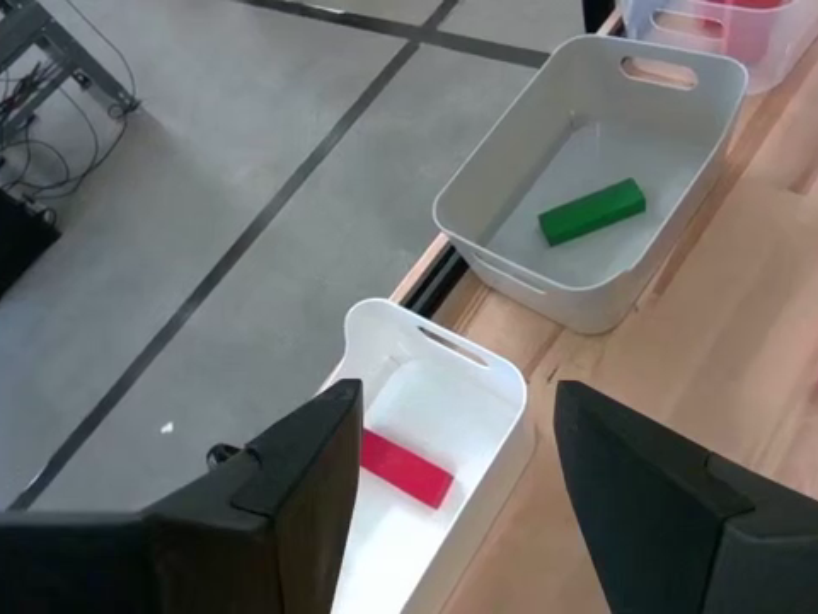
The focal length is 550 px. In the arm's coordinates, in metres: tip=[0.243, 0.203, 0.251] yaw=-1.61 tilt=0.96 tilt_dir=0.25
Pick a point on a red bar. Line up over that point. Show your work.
Red bar: pixel (401, 468)
Where the gripper would land: (605, 566)
Offset right in the picture ≈ -0.124 m
Offset up in the picture ≈ 0.067 m
Picture right, in the arm's axes = (cos(yaw), sin(yaw)) = (cos(-1.61), sin(-1.61)) = (-0.039, -0.999)
Picture up, in the arm's axes = (-sin(yaw), cos(yaw)) = (0.999, -0.039)
Move = offset right * picture right + offset up * picture up = -0.124 * (-0.039, -0.999) + 0.067 * (0.999, -0.039) = (0.072, 0.121) m
Target = tip + move = (0.243, 0.203) + (0.072, 0.121) = (0.315, 0.324) m
Length of the move = sqrt(0.072^2 + 0.121^2) = 0.141 m
Lined up to begin with (within 0.02 m)? 0.141 >= 0.02, so no
